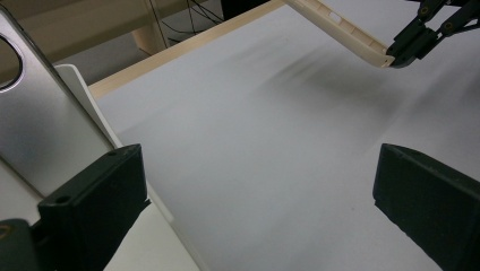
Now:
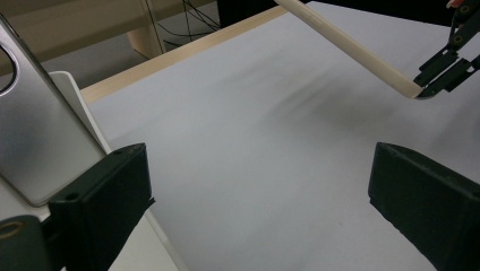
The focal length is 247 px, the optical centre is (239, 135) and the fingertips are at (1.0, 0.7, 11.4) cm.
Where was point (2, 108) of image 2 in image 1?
[10, 102]
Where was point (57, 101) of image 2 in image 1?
[63, 94]
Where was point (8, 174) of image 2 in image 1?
[19, 168]
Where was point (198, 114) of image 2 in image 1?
[204, 103]
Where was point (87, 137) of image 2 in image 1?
[95, 130]
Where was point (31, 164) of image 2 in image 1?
[40, 157]
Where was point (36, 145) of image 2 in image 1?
[45, 138]
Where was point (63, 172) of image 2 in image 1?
[73, 166]
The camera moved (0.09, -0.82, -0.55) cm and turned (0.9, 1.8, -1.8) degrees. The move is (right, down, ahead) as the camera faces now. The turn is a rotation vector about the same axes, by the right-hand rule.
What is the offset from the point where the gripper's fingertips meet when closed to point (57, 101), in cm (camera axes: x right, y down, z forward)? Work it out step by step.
In image 1: (63, 94)
Lens distortion: small
Corrected for the turn = (63, 94) rotated by (-0.9, -1.8, 1.8) degrees = (53, 91)
Parallax in y = 91 − 101 = -10 px
Pixels from centre = 91 − 135 = -44 px
Depth = (focal length × move down − pixels from centre × move ahead) ÷ parallax = (247 × (-0.82) − (-44) × (-0.55)) ÷ (-10) = (-202.54 − 24.2) ÷ (-10) = -226.74 ÷ (-10) = 22.7 cm
Right of the camera ≈ -17.0 cm
Down from the camera ≈ -3.3 cm
Offset = (right, down, depth) − fingertips = (-17.0, -3.3, 22.7) − (1.0, 0.7, 11.4) = (-18.0, -4.0, 11.3) cm
Between the fingers? no
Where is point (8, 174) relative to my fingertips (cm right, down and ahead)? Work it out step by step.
In image 1: (19, 168)
Lens distortion: small
Corrected for the turn = (19, 168) rotated by (-0.9, -1.8, 1.8) degrees = (3, 166)
Parallax in y = 166 − 174 = -8 px, too small to triangulate
Estimated depth ≈ 21.4 cm
Right of the camera ≈ -20.3 cm
Down from the camera ≈ 3.4 cm
Offset = (right, down, depth) − fingertips = (-20.3, 3.4, 21.4) − (1.0, 0.7, 11.4) = (-21.3, 2.7, 10.0) cm
Between the fingers? no
